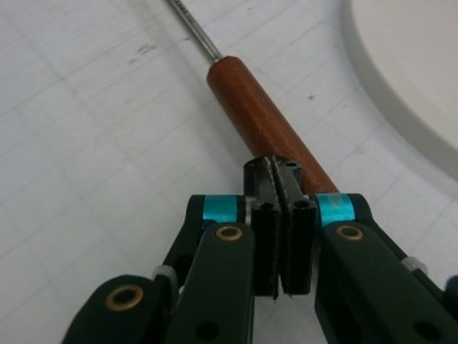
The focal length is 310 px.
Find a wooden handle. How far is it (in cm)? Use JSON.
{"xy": [258, 108], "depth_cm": 12.0}
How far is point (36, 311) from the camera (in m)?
0.102
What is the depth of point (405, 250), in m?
0.110
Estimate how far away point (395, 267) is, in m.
0.058
